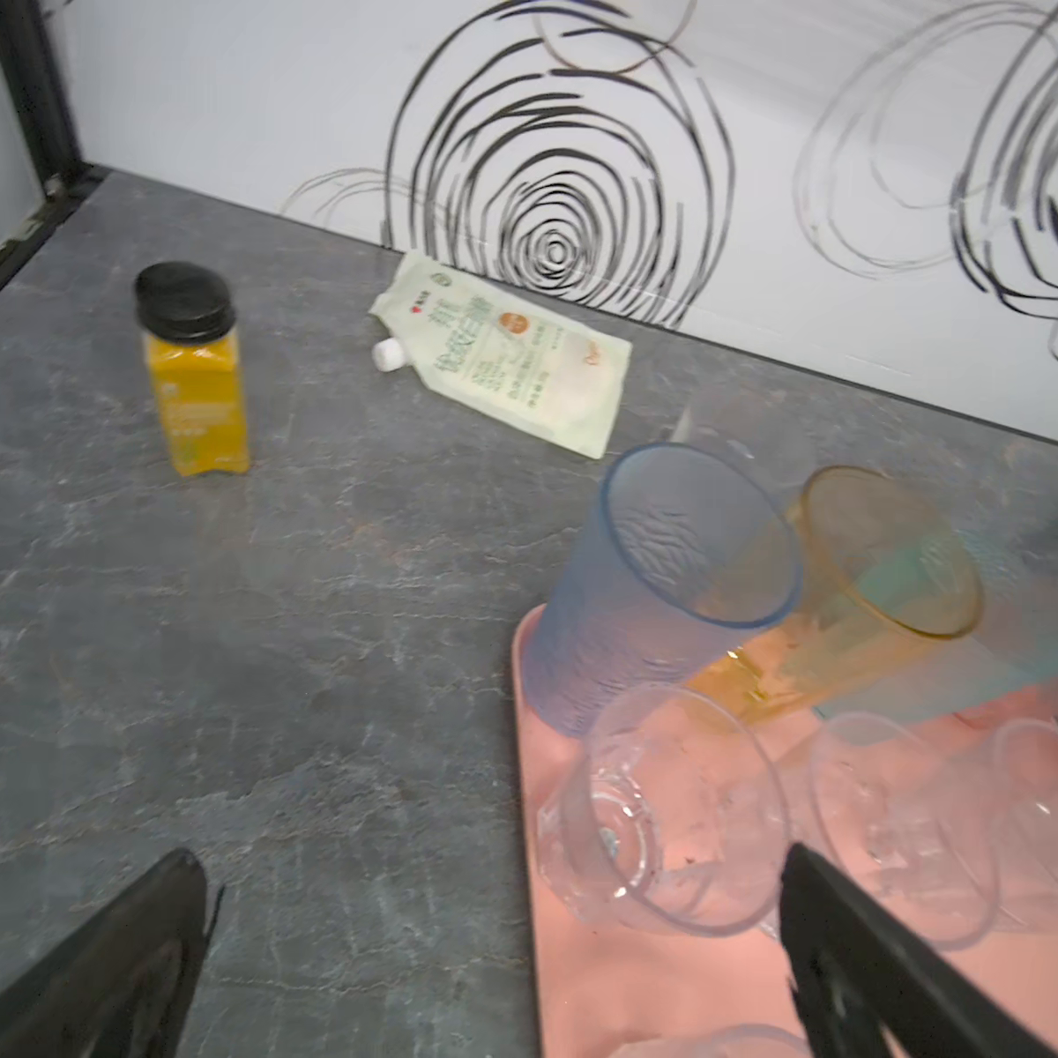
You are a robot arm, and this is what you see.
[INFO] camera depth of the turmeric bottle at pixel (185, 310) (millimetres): 275
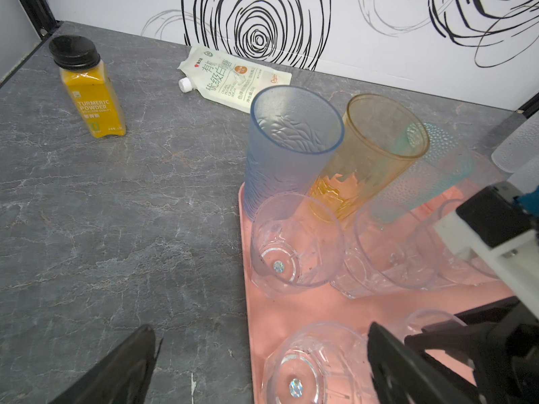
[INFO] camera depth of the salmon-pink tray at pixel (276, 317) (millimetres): 244
